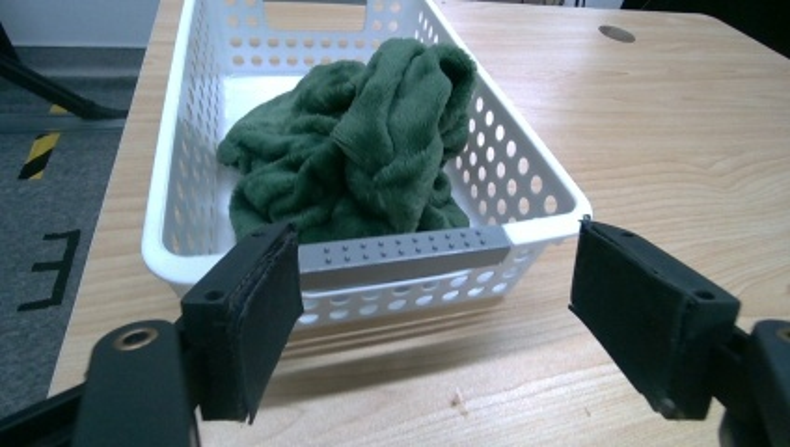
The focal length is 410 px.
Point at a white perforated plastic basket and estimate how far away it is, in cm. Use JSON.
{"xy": [371, 276], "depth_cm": 14.5}
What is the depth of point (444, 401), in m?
0.19
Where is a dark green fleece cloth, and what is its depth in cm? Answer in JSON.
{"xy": [338, 151], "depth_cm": 18.8}
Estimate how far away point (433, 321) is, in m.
0.21
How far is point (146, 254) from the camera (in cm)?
12.9
